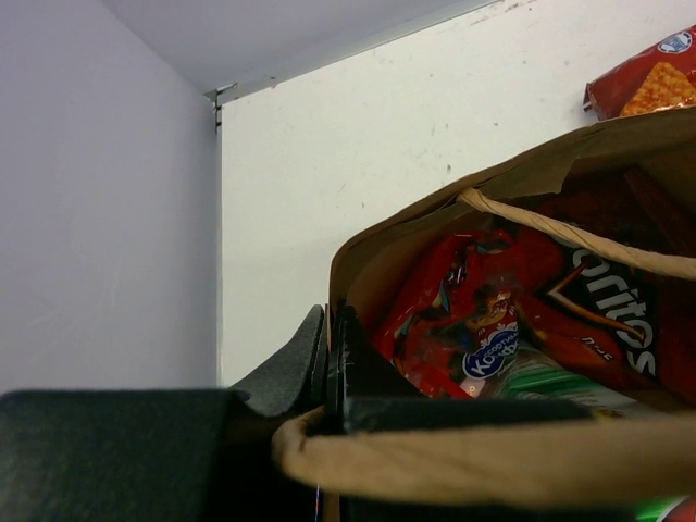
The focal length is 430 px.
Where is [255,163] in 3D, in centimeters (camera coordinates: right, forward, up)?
(-13.9, 59.0, 14.0)

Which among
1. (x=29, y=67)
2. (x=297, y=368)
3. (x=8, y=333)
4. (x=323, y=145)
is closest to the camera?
(x=297, y=368)

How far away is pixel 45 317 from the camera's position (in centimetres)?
37.8

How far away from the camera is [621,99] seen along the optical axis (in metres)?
0.378

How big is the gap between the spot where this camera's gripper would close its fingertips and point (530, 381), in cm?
20.4

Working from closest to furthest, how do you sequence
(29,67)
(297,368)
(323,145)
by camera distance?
1. (297,368)
2. (29,67)
3. (323,145)

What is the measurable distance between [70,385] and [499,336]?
1.249 feet

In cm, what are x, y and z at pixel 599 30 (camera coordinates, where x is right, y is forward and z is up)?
(26.6, 45.6, 25.4)

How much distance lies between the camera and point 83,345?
1.332ft

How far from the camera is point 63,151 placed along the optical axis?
42.5 centimetres

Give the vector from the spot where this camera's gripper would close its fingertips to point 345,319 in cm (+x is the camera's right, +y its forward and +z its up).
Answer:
(0.5, -1.7, 0.8)

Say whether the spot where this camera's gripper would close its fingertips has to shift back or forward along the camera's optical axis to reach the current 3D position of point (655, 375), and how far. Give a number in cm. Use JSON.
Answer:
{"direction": "forward", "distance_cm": 12.0}

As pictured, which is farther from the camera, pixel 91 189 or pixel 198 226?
pixel 198 226

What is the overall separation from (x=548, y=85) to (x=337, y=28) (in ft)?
0.963

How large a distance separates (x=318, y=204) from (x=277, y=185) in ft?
0.236

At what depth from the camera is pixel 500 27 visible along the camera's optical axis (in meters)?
0.502

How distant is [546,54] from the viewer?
0.472 metres

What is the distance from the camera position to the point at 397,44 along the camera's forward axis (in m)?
0.553

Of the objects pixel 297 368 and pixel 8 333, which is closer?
pixel 297 368

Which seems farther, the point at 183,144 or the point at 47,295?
the point at 183,144

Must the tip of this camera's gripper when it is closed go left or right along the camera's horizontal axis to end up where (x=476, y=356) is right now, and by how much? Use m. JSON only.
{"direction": "right", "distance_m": 0.092}

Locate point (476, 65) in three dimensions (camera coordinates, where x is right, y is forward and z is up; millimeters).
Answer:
(145, 501, 236)

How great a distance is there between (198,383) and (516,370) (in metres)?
0.399

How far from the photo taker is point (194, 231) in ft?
1.920

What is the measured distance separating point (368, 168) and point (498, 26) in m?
0.229

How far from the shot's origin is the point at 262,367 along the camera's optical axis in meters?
0.097

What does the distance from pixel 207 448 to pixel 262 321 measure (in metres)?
0.493
